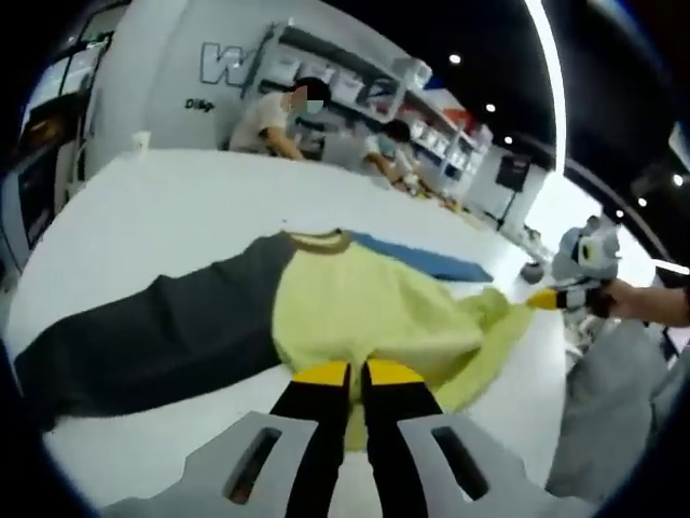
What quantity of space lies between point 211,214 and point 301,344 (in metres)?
0.283

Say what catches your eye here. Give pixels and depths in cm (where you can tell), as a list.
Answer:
- brown collar (312, 239): 37.2 cm
- white table (162, 205): 29.7 cm
- dark grey sleeve (141, 340)
- blue sleeve (419, 260): 46.9 cm

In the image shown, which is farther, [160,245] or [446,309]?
[446,309]

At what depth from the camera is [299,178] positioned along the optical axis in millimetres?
688

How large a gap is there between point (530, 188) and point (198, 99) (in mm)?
6159

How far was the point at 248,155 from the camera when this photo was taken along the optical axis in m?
0.749

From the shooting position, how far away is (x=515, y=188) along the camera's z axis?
1605mm

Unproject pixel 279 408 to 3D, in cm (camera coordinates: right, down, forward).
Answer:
(-2.5, 5.2, 6.6)

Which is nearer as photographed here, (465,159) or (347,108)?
(347,108)

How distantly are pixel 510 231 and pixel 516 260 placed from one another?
7.859ft

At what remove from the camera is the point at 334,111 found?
2.455 meters

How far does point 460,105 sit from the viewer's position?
3519 mm

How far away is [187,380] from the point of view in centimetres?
12.5

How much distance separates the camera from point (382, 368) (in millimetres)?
97

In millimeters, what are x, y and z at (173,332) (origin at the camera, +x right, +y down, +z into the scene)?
(-154, 64, 148)

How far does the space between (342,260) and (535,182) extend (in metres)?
5.764

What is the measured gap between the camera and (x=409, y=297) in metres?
0.332

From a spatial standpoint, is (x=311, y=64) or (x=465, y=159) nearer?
(x=311, y=64)
